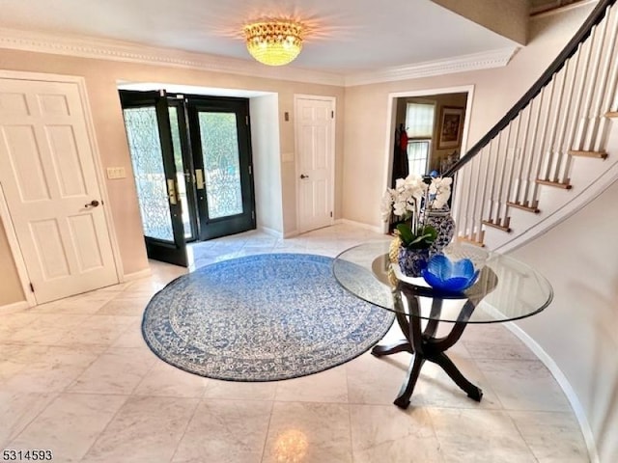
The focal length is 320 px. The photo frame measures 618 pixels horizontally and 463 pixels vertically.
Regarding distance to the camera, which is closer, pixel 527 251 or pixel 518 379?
pixel 518 379

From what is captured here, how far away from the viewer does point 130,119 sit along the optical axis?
3553mm

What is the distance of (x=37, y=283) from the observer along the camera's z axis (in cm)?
288

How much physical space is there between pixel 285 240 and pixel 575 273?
333 centimetres

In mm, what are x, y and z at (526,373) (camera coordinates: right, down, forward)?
(1424, 931, 2062)

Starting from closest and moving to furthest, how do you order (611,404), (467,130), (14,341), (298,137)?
(611,404) → (14,341) → (467,130) → (298,137)

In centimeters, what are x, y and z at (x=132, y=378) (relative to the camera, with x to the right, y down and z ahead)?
(-114, 95, 204)

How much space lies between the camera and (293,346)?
2.32 metres

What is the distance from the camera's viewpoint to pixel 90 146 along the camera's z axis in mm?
2904

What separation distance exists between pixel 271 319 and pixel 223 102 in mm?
3231

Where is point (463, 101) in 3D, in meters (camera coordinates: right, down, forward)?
(2.81, -2.36, 5.72)

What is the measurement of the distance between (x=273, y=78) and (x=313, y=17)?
190 cm

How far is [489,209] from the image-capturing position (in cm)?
258

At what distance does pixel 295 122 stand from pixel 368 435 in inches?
149

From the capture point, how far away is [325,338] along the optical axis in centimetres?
241

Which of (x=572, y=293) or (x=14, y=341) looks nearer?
(x=572, y=293)

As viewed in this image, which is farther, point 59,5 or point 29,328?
point 29,328

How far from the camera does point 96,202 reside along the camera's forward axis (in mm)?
3037

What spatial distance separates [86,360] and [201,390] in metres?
0.93

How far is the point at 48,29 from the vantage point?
238cm

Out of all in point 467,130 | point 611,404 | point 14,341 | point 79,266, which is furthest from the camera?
point 467,130

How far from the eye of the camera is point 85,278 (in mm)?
3135

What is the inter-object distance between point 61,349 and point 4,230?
1201 millimetres
